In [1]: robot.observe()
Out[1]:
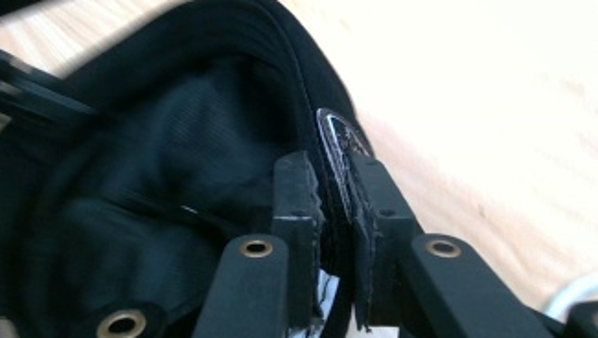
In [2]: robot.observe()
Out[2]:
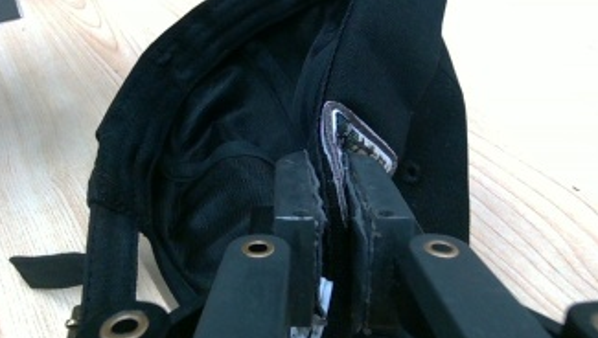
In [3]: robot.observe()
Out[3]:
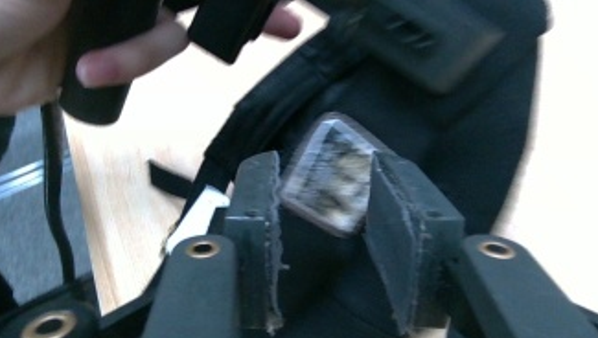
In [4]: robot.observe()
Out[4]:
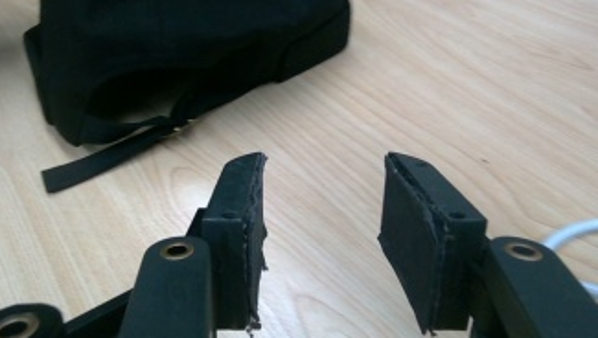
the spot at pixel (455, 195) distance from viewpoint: 3.3 inches
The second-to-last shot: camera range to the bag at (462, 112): 5.5 inches
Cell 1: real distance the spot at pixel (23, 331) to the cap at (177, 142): 4.4 inches
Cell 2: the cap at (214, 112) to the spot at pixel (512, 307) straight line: 6.7 inches
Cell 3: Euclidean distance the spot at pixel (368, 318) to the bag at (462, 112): 3.5 inches
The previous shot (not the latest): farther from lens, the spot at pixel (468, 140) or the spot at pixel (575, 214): The spot at pixel (575, 214)
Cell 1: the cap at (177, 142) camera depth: 8.4 inches
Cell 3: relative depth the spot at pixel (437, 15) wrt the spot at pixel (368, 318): -2.0 inches
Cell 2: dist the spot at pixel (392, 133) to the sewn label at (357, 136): 0.8 inches
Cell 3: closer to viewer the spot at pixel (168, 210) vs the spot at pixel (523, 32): The spot at pixel (523, 32)
